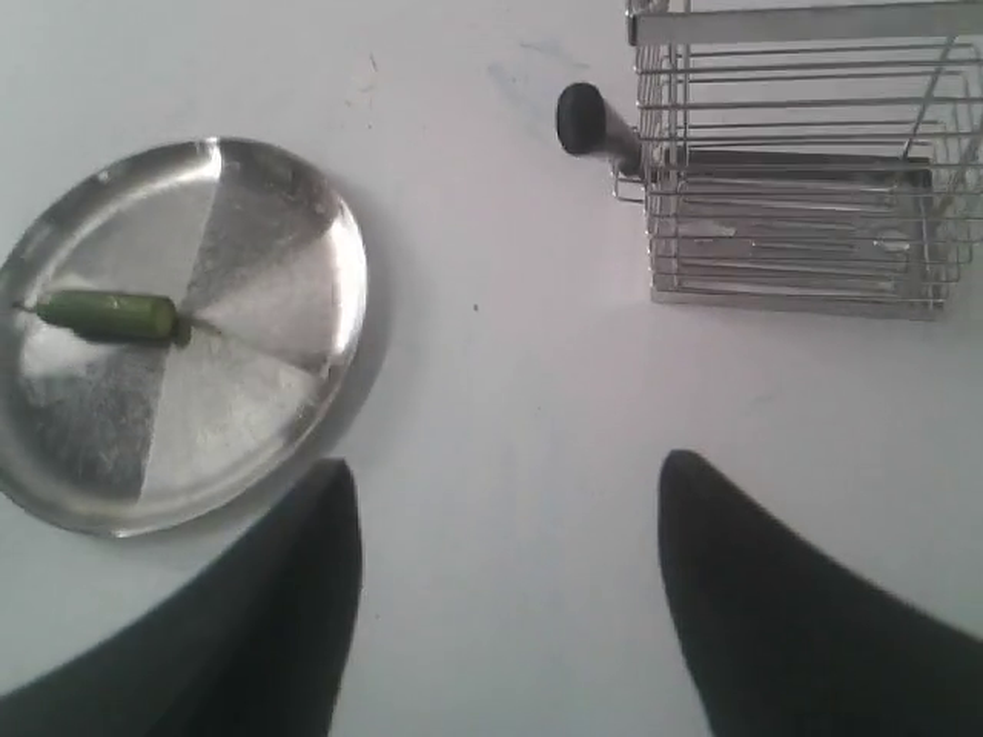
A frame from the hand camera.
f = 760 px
(1) Set the gripper width for the green vegetable: how wide is it?
[a] 6.2 centimeters
[b] 3.1 centimeters
[c] 23.5 centimeters
[d] 12.0 centimeters
Solution: b
(2) In the real world, how long is the green vegetable?
[a] 10.1 centimeters
[b] 14.7 centimeters
Solution: a
(3) what depth is the steel plate at
[a] 133.5 centimeters
[b] 28.2 centimeters
[c] 79.6 centimeters
[d] 47.4 centimeters
Solution: d
(4) What's the camera's distance to the green vegetable?
[a] 94.1 centimeters
[b] 47.3 centimeters
Solution: b
